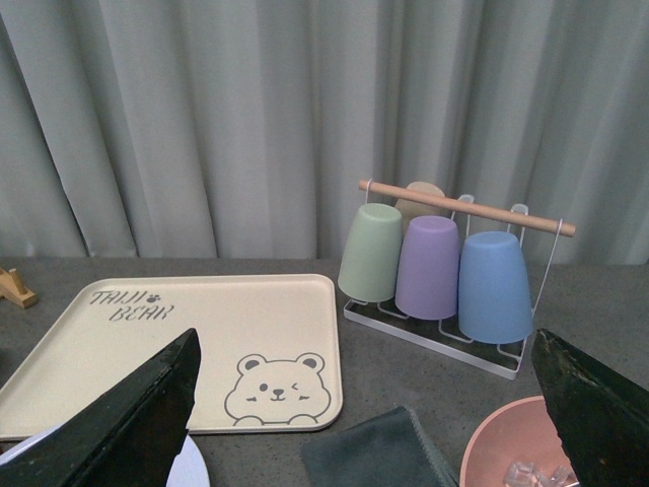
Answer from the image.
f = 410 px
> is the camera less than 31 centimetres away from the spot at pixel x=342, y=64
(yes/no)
No.
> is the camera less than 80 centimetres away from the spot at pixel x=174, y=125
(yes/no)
Yes.
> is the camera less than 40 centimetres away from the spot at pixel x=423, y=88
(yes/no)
No.
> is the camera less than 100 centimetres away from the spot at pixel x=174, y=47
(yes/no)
Yes.
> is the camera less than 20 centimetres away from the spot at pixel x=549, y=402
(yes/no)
Yes.
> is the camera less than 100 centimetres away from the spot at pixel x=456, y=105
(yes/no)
Yes.
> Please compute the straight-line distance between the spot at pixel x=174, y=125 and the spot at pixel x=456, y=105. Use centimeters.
A string stretched from the spot at pixel x=174, y=125 to the spot at pixel x=456, y=105 would measure 41.0 centimetres.
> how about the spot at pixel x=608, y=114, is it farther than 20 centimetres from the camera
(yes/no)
Yes.
